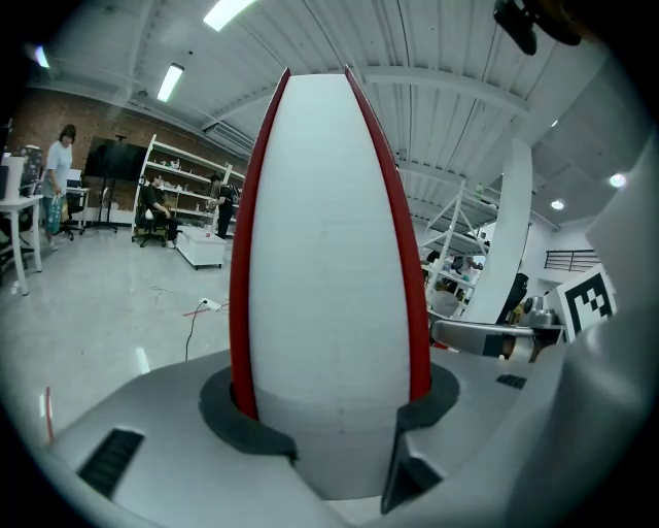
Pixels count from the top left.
The range from the camera to the book at pixel (330, 258) is 5.7 cm.
The camera sees point (265, 139) at a depth of 7.2 cm.
The camera is separated from point (291, 198) by 6.2 cm.
Along the camera's viewing axis, point (442, 203) is 368.2 cm out.
The vector from point (383, 365) to the book at pixel (330, 258) has a length of 4.5 cm.
Along the optical axis, point (204, 270) is offset behind point (383, 365) by 183.4 cm.
From where the picture was taken, point (244, 323) is about 5.4 cm away.
